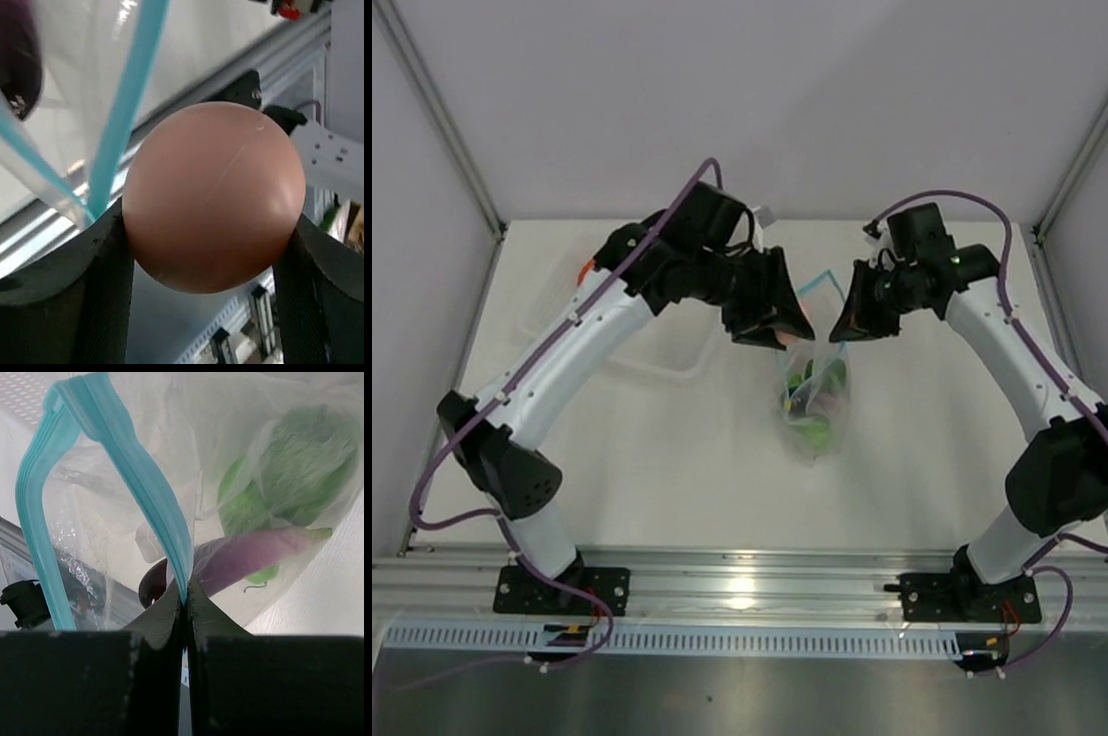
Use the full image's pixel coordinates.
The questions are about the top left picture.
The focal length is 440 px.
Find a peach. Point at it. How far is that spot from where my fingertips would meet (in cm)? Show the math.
Where the fingertips would meet: pixel (203, 192), depth ≈ 14.9 cm
Peach: pixel (213, 197), depth ≈ 11.4 cm
Forward = object depth - fingertip depth = 11.4 - 14.9 = -3.5 cm
Right of the fingertips ≈ 0.3 cm
Down from the fingertips ≈ -0.3 cm
Distance = sqrt(forward^2 + right^2 + down^2) = sqrt((-3.5)^2 + 0.3^2 + (-0.3)^2) = 3.5 cm
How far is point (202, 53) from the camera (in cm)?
55.2
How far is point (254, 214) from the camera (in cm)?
11.5
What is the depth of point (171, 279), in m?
0.12
